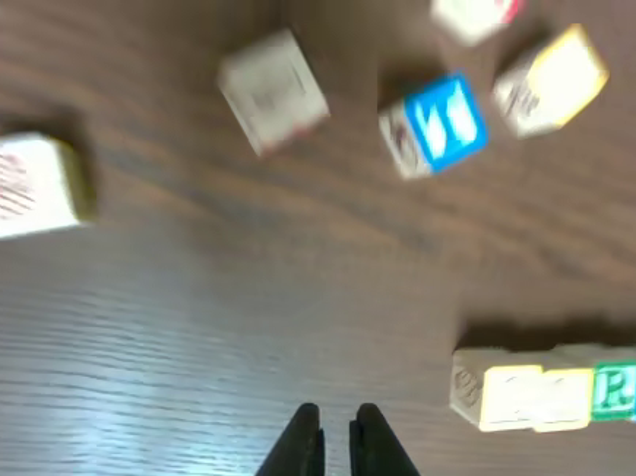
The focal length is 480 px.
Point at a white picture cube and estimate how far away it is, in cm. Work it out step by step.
Location: (269, 86)
Opposite edges: (234, 113), (310, 72)
Apparent size = √((310 - 234)² + (113 - 72)²) = 86 px
Actual size ≈ 3.3 cm
Depth = focal length × actual size / apparent size = 480 × 3.3 / 86 = 18.4 cm
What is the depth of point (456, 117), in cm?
19.8
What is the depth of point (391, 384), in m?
0.23
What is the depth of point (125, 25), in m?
0.19
